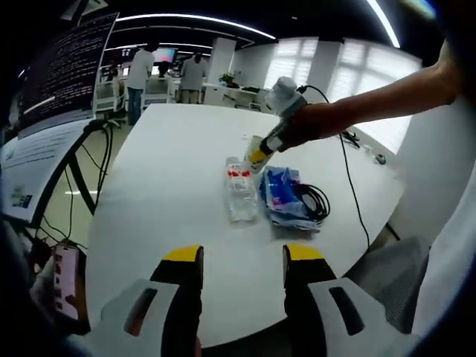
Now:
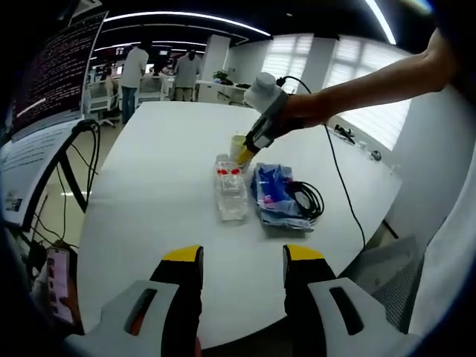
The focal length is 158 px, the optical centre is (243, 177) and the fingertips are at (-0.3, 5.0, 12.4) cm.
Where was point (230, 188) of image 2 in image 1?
[240, 189]
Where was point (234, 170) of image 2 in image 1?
[244, 172]
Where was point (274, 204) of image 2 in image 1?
[283, 206]
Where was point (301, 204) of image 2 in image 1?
[308, 206]
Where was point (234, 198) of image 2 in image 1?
[244, 199]
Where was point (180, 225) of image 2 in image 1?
[190, 225]
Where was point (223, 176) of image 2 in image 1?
[234, 178]
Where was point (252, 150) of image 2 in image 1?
[265, 152]
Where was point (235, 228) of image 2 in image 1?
[244, 229]
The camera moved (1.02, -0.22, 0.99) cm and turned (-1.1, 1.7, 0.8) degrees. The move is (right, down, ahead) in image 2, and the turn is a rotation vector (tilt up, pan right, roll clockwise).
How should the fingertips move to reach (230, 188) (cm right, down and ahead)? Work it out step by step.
Same point in image 1: (240, 189)
Lens distortion: small
With the camera's turn undone = (240, 189) rotated by (1.1, -1.7, -0.8) degrees = (235, 186)
Shift in x = 235 - 230 = 5 px, too small to triangulate
Estimated depth ≈ 29.0 cm
Right of the camera = (x - centre x) · depth / focal length = (230 - 243) · 29.0 / 158 = -2.4 cm
Down from the camera = (y - centre y) · depth / focal length = (188 - 177) · 29.0 / 158 = 2.0 cm
From the fingertips = (right, down, depth) - fingertips = (-2.4, 2.0, 29.0) - (-0.3, 5.0, 12.4) = (-2.1, -3.0, 16.6) cm
Would the fingertips close on that exact spot? no
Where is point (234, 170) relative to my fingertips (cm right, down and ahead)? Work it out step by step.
Same point in image 1: (244, 172)
Lens distortion: small
With the camera's turn undone = (244, 172) rotated by (1.1, -1.7, -0.8) degrees = (239, 169)
Shift in x = 239 - 234 = 5 px, too small to triangulate
Estimated depth ≈ 31.2 cm
Right of the camera = (x - centre x) · depth / focal length = (234 - 243) · 31.2 / 158 = -1.8 cm
Down from the camera = (y - centre y) · depth / focal length = (170 - 177) · 31.2 / 158 = -1.4 cm
From the fingertips = (right, down, depth) - fingertips = (-1.8, -1.4, 31.2) - (-0.3, 5.0, 12.4) = (-1.5, -6.4, 18.8) cm
Would the fingertips close on that exact spot? no
